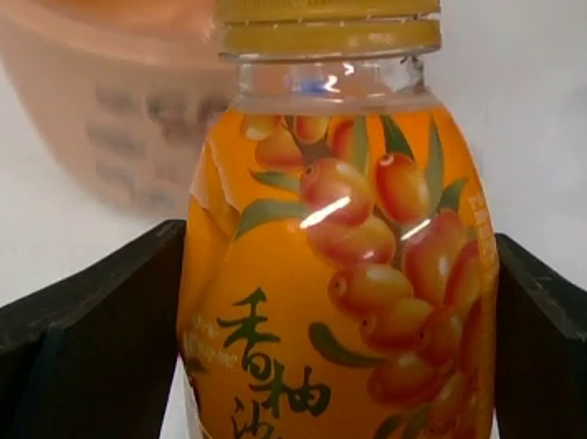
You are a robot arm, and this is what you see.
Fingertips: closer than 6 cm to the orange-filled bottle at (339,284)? yes
